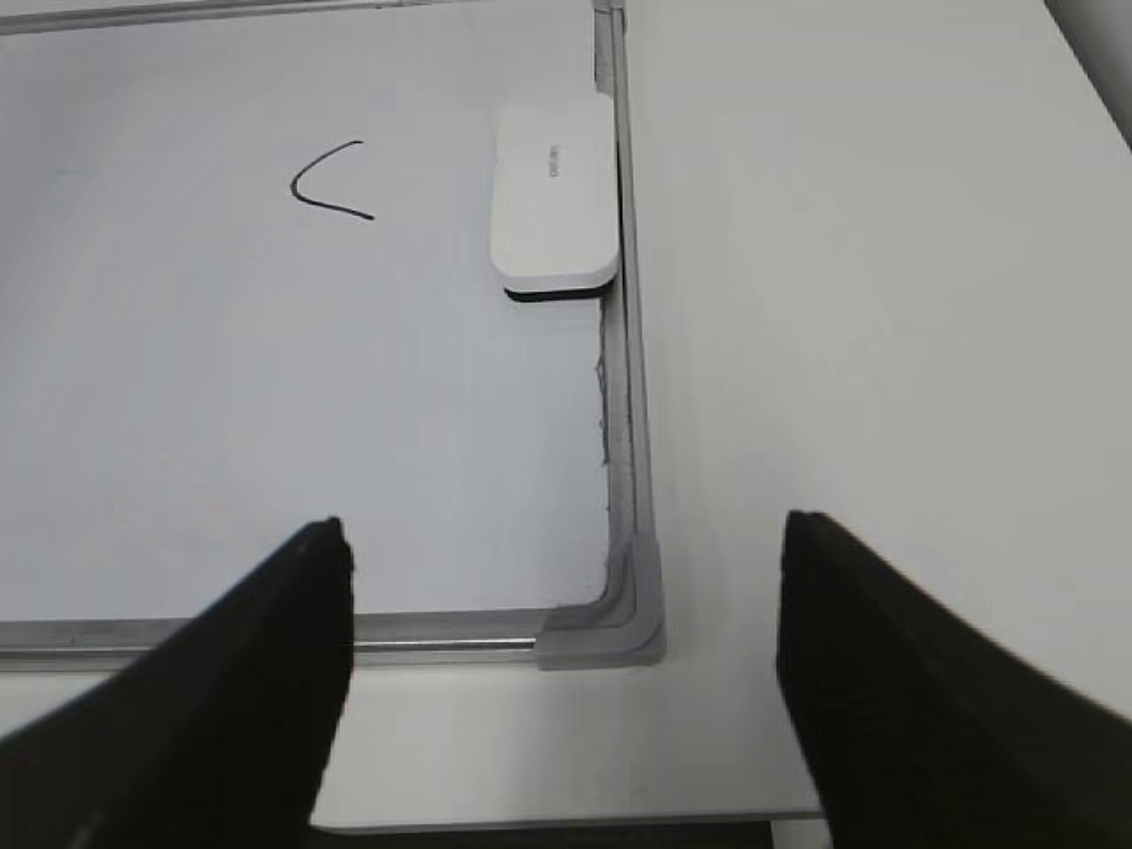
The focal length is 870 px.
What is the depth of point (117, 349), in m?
0.426
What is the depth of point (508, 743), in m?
0.313
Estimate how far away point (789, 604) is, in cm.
11.2
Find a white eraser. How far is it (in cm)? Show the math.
Location: (556, 213)
Edge pixels: (493, 199), (615, 194)
Size in the image = sqrt((615 - 493)**2 + (199 - 194)**2) = 122 px
Physical size ~ 6.2 cm
Distance = focal length * physical size / size in the image = 870 * 6.2 / 122 = 44.2 cm
